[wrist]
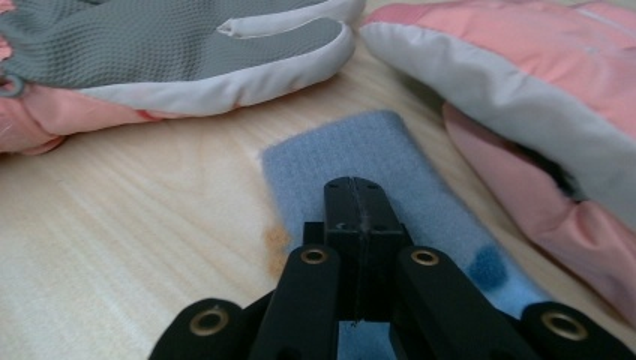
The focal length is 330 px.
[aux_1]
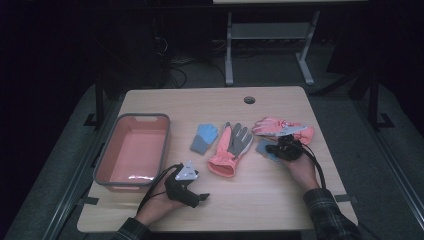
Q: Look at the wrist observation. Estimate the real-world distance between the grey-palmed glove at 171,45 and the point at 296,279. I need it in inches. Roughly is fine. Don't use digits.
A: four inches
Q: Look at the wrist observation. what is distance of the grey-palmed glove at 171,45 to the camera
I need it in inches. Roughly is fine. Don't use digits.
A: five inches
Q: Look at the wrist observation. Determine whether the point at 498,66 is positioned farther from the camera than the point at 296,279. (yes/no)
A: yes
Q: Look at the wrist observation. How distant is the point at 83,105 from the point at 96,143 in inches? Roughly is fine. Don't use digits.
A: one inch
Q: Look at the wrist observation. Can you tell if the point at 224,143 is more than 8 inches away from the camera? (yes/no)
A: no
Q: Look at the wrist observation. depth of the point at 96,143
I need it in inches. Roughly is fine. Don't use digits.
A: five inches
